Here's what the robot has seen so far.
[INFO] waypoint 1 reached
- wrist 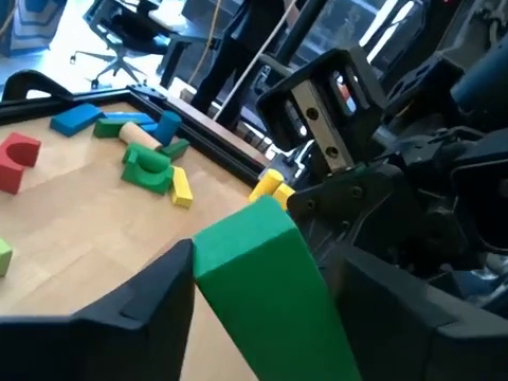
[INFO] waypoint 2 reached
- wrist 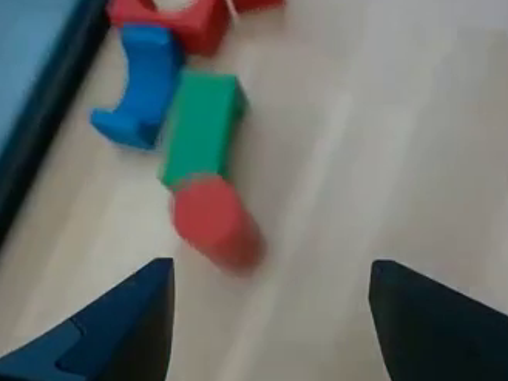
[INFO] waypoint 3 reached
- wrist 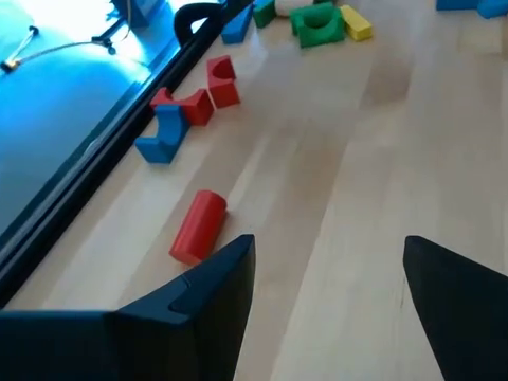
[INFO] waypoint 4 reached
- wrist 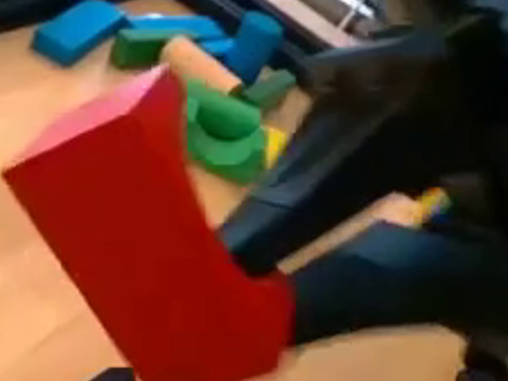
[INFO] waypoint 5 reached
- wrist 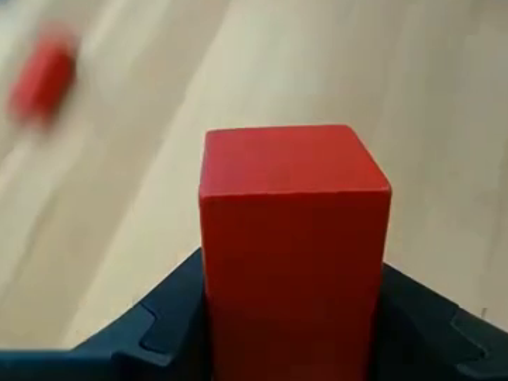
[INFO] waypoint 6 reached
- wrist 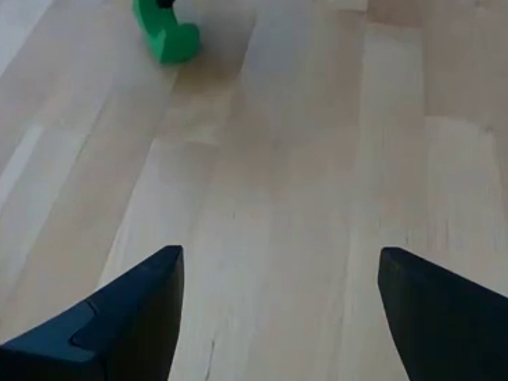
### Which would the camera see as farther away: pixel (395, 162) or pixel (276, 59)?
For pixel (395, 162) versus pixel (276, 59), the deeper object is pixel (276, 59).

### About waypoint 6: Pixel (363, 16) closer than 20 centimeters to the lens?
No.

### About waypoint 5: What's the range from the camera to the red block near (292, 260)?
The red block near (292, 260) has a depth from the camera of 7.5 centimeters.

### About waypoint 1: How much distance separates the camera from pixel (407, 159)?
The camera's distance to pixel (407, 159) comes out to 16.3 centimeters.

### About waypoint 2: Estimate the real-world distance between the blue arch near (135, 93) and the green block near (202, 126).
Between the blue arch near (135, 93) and the green block near (202, 126), the distance is 5.9 centimeters.

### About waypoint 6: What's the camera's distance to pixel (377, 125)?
From the lens, pixel (377, 125) is about 32.2 centimeters away.

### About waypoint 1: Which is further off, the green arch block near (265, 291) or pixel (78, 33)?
Checking the green arch block near (265, 291) against pixel (78, 33), the farther from the camera turns out to be pixel (78, 33).

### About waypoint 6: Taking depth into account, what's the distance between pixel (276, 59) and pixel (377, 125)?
Straight-line distance, pixel (276, 59) to pixel (377, 125): 9.8 centimeters.

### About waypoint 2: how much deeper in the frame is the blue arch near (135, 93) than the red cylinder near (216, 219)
The blue arch near (135, 93) is farther from the camera than the red cylinder near (216, 219) by 8.0 centimeters.

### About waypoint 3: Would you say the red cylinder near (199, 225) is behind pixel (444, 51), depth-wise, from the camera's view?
No.

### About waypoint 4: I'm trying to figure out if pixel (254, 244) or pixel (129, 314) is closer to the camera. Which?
Of pixel (254, 244) and pixel (129, 314), nearest the camera position is pixel (129, 314).

